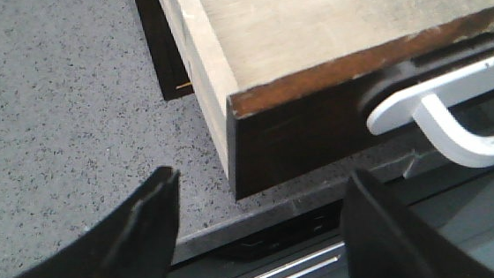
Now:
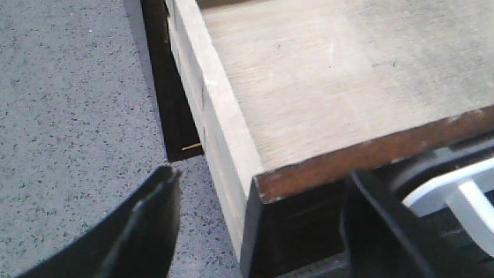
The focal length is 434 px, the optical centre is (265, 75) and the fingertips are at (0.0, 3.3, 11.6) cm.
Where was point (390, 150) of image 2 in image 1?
[352, 67]
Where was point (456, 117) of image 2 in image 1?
[415, 35]
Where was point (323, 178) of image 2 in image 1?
[290, 95]
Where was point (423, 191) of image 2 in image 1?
[387, 104]
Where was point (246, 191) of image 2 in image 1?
[224, 112]
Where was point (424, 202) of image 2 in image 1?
[389, 115]
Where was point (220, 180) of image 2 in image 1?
[206, 108]
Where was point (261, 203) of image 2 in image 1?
[235, 118]
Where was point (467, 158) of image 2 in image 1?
[428, 73]
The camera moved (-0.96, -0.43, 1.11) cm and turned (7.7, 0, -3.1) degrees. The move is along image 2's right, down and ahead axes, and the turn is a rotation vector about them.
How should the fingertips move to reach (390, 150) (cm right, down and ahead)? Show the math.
In image 1: (352, 67)
Lens distortion: small
Without the rotation = (352, 67) rotated by (-7.7, 0, 3.1) degrees = (351, 130)
Shift in x = 351 − 390 = -39 px
Pixels from centre = 351 − 265 = 86 px
Depth = (focal length × move right − pixels from centre × move ahead) / shift = (434 × (-0.96) − 86 × 1.11) / (-39) = (-416.64 − 95.46) / (-39) = -512.1 / (-39) = 13.1 cm
Right of the camera = (x − centre x) × depth / focal length = (390 − 265) × 13.1 / 434 = 3.8 cm
Down from the camera = (y − centre y) × depth / focal length = (150 − 75) × 13.1 / 434 = 2.3 cm
From the fingertips = (right, down, depth) − fingertips = (3.8, 2.3, 13.1) − (0.0, 3.3, 11.6) = (3.8, -1.0, 1.5) cm
Between the fingers? no
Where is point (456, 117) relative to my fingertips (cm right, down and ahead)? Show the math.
In image 1: (415, 35)
Lens distortion: small
Without the rotation = (415, 35) rotated by (-7.7, 0, 3.1) degrees = (415, 102)
Shift in x = 415 − 456 = -41 px
Pixels from centre = 415 − 265 = 150 px
Depth = (focal length × move right − pixels from centre × move ahead) / shift = (434 × (-0.96) − 150 × 1.11) / (-41) = (-416.64 − 166.5) / (-41) = -583.14 / (-41) = 14.2 cm
Right of the camera = (x − centre x) × depth / focal length = (456 − 265) × 14.2 / 434 = 6.2 cm
Down from the camera = (y − centre y) × depth / focal length = (117 − 75) × 14.2 / 434 = 1.4 cm
From the fingertips = (right, down, depth) − fingertips = (6.2, 1.4, 14.2) − (0.0, 3.3, 11.6) = (6.2, -1.9, 2.6) cm
Between the fingers? no
